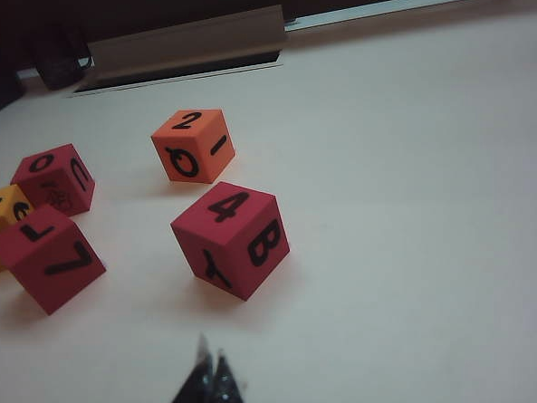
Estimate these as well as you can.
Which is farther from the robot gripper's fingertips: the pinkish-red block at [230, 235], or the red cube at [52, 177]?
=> red cube
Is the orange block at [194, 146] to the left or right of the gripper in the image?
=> left
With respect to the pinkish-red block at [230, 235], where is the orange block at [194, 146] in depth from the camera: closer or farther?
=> farther
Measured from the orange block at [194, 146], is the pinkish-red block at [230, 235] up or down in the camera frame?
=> down
